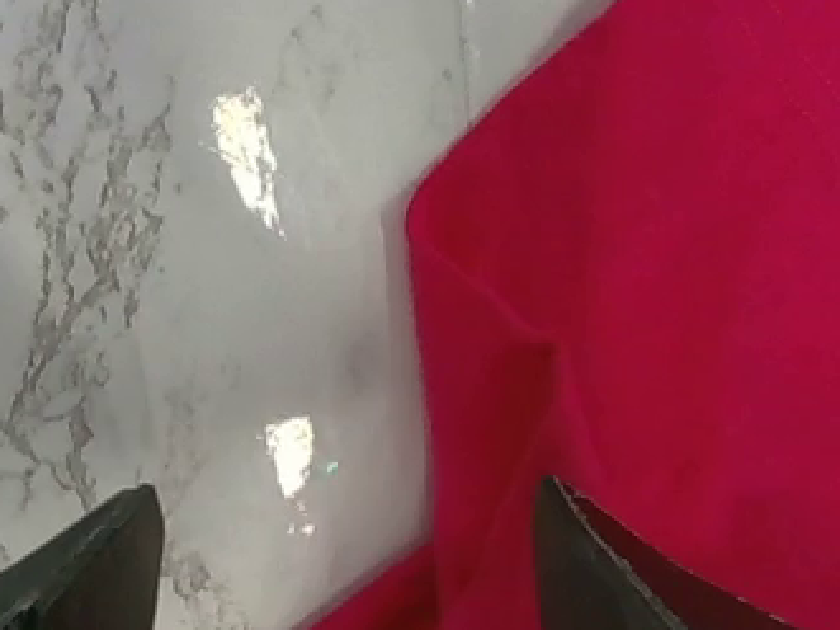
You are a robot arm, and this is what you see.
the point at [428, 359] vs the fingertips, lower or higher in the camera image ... higher
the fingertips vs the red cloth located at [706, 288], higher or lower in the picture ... lower
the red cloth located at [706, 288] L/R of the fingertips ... right
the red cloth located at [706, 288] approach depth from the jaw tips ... 4.9 cm
